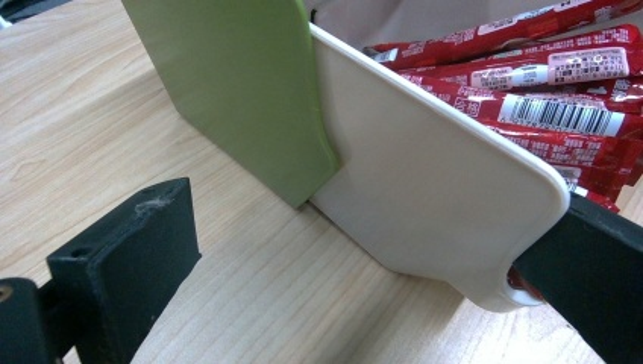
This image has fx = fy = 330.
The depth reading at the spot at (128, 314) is 6 cm.
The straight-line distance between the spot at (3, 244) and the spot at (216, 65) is 16 cm.
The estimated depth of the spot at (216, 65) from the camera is 14 cm.
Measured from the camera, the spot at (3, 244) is 18 cm away.
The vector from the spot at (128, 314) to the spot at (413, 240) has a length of 9 cm.
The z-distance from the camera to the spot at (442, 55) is 16 cm.
